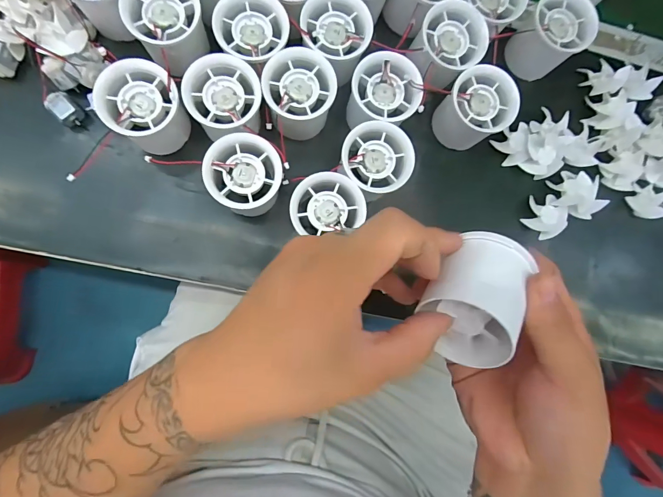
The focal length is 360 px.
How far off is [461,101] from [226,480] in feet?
1.200

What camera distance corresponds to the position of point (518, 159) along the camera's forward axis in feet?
1.103

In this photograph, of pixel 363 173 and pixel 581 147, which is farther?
pixel 581 147

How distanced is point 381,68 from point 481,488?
31.1 cm

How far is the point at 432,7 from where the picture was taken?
0.939 ft

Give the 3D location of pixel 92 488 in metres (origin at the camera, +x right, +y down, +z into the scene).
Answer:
(-0.126, 0.126, 0.189)

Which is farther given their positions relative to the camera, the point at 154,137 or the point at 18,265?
the point at 18,265

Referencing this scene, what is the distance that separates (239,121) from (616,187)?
14.10 inches

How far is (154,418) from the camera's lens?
17.9 centimetres

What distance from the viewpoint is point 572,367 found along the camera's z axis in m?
0.183

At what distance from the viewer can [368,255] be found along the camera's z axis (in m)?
0.151

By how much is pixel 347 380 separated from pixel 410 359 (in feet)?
0.105

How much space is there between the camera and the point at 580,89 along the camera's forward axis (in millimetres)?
354

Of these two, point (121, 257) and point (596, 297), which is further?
point (596, 297)

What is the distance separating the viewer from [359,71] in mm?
284

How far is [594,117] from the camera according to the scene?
0.351 meters

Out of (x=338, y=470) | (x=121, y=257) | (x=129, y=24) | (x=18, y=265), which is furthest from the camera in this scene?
(x=18, y=265)

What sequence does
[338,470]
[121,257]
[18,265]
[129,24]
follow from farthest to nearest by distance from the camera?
[18,265]
[338,470]
[121,257]
[129,24]

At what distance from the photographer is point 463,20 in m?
0.300

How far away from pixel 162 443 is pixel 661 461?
5.161 ft

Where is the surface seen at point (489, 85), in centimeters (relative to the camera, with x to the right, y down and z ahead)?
(13.3, -13.7, 30.2)

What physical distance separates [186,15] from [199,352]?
253 millimetres

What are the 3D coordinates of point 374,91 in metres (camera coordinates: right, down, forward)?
(0.035, -0.128, 0.294)
